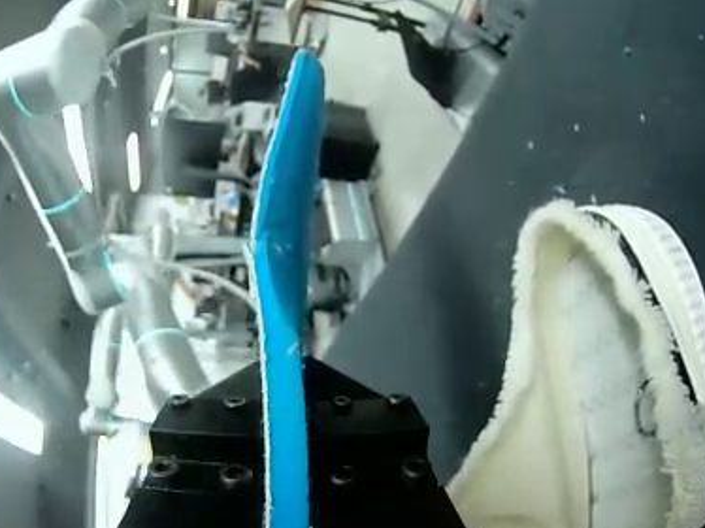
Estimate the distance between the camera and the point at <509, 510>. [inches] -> 4.7
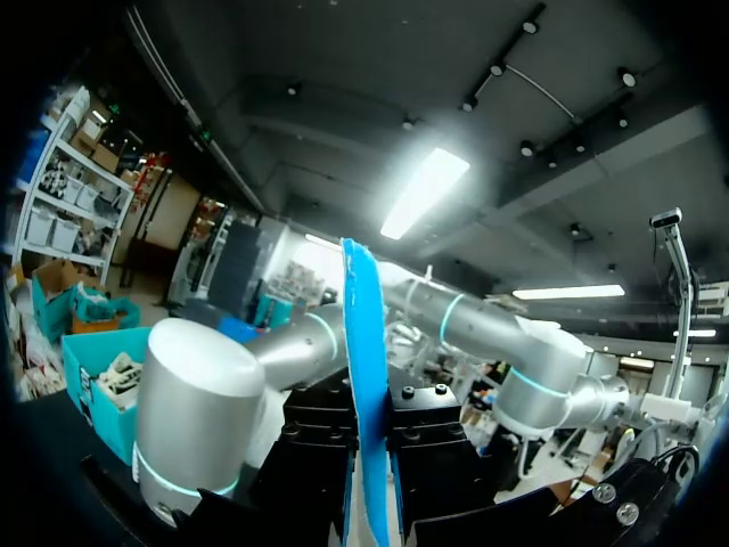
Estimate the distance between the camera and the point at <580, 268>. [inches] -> 122.6
